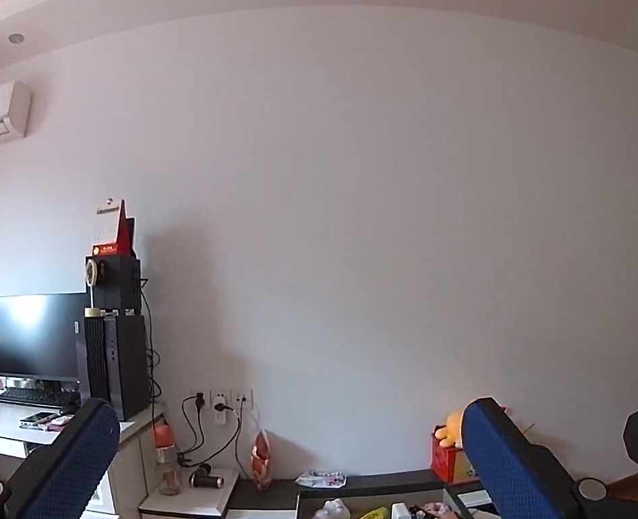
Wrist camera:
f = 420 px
Between the black computer tower at x=114, y=362 and the black monitor at x=38, y=336, how far is it? Reply in plain English.

Best guess: 0.51 m.

Next, the distance between the spot at pixel x=5, y=422 and the spot at pixel x=562, y=488. Reply in plain English.

I'd say 1.58 m.

Give the depth of the black computer tower at x=114, y=362 relative to the camera. Reply in plain English.

Maybe 1.24 m.

